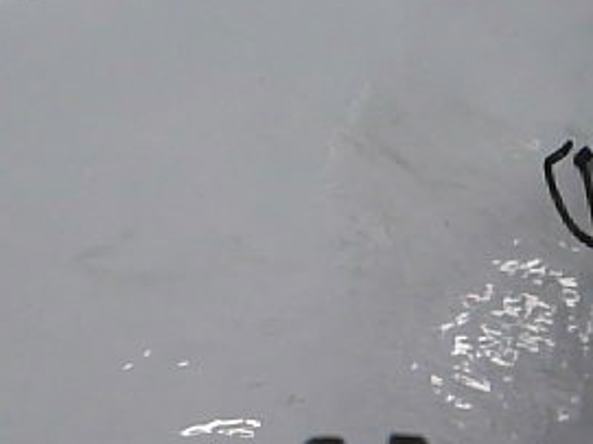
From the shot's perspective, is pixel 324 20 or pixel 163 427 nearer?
pixel 163 427

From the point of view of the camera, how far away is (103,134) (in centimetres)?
31.4

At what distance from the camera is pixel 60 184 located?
306 mm

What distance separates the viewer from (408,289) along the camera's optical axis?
1.102 ft

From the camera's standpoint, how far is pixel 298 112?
338 millimetres

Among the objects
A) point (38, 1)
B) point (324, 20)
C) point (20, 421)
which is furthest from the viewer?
point (324, 20)

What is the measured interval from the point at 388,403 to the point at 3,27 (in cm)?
15.6

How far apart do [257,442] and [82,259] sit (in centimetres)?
7.1

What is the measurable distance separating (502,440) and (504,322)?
0.038 metres

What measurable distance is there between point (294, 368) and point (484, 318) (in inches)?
2.67

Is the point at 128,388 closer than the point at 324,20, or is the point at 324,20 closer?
the point at 128,388

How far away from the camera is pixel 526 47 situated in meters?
0.378

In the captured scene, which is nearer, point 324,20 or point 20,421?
point 20,421

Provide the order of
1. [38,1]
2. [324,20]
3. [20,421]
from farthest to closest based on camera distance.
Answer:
[324,20], [38,1], [20,421]

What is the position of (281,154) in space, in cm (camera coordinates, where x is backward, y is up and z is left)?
(-33.2, 2.1, 0.5)

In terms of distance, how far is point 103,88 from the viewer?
317 mm

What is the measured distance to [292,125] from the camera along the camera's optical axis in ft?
1.103

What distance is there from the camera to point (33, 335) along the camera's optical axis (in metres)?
0.293

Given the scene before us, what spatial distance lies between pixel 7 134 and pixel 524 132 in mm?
171

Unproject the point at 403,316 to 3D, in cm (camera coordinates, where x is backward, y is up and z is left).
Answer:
(-33.3, -2.9, -3.3)

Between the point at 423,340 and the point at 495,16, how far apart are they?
4.77 inches

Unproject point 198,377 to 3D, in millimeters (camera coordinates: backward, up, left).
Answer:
(-306, -44, 27)

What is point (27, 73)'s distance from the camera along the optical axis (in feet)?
1.020
